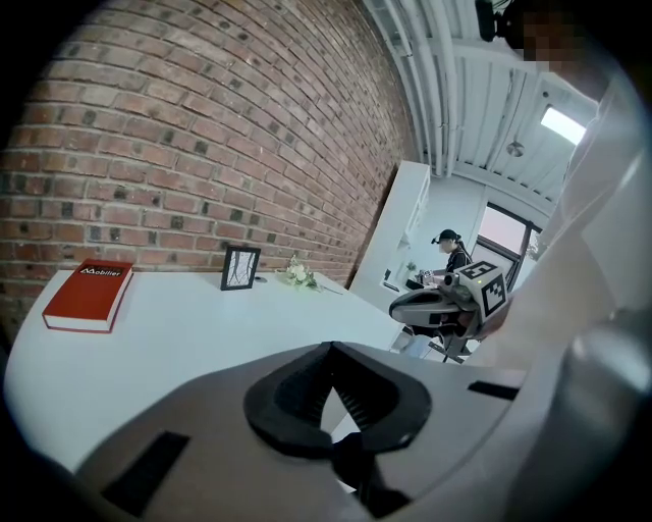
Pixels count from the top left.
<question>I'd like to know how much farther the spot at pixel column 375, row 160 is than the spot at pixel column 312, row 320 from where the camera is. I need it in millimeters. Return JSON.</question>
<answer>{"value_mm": 516}</answer>
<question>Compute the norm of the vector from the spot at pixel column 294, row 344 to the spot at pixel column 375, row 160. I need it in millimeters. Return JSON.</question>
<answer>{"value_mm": 1258}</answer>
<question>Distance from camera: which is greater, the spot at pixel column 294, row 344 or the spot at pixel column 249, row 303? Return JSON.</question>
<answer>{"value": "spot at pixel column 249, row 303"}</answer>
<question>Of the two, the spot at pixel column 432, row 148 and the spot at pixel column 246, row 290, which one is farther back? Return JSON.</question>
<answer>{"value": "spot at pixel column 432, row 148"}</answer>
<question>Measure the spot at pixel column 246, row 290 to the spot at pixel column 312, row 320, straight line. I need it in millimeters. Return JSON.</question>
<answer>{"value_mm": 258}</answer>
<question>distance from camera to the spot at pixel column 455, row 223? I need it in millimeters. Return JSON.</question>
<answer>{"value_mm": 1929}</answer>
